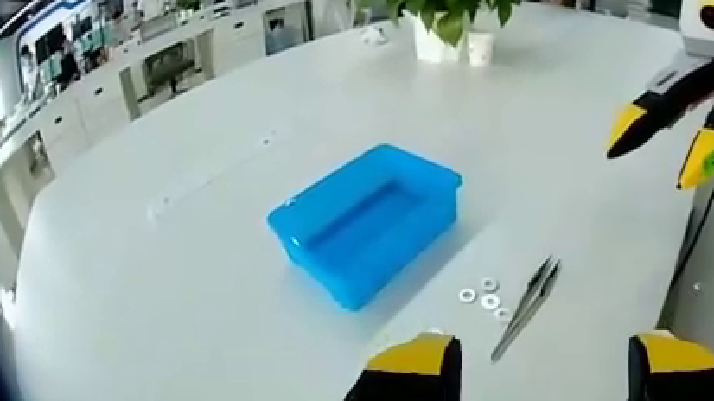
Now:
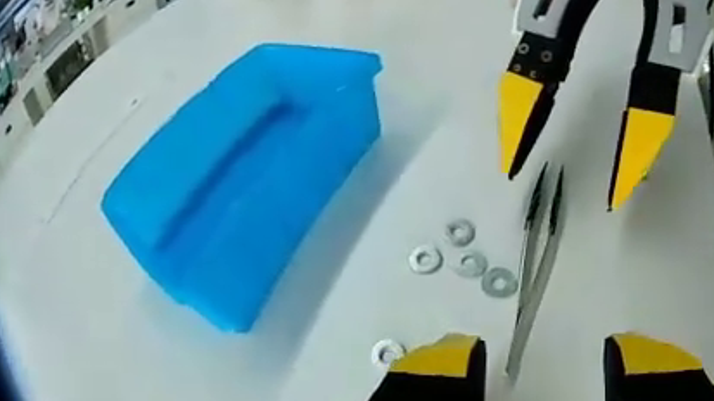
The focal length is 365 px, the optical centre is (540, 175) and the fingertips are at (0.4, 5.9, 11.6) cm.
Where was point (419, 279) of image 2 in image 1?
[462, 305]
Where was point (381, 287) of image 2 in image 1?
[440, 305]
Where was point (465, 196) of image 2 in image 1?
[498, 266]
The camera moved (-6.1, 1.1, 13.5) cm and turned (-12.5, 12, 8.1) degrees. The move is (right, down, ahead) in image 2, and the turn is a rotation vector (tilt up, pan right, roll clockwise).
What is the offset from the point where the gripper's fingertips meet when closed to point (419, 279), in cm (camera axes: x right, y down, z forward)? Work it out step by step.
Same point in image 1: (462, 305)
Lens distortion: too large to triangulate
Depth ≈ 15.5 cm
Right of the camera ≈ -5.5 cm
Down from the camera ≈ 4.7 cm
Offset = (right, down, depth) − fingertips = (-5.5, 4.7, 15.5) − (0.4, 5.9, 11.6) = (-5.9, -1.2, 3.9) cm
Between the fingers? no
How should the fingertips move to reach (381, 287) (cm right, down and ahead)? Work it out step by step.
Same point in image 1: (440, 305)
Lens distortion: too large to triangulate
Depth ≈ 14.8 cm
Right of the camera ≈ -7.2 cm
Down from the camera ≈ 5.1 cm
Offset = (right, down, depth) − fingertips = (-7.2, 5.1, 14.8) − (0.4, 5.9, 11.6) = (-7.6, -0.8, 3.2) cm
Between the fingers? no
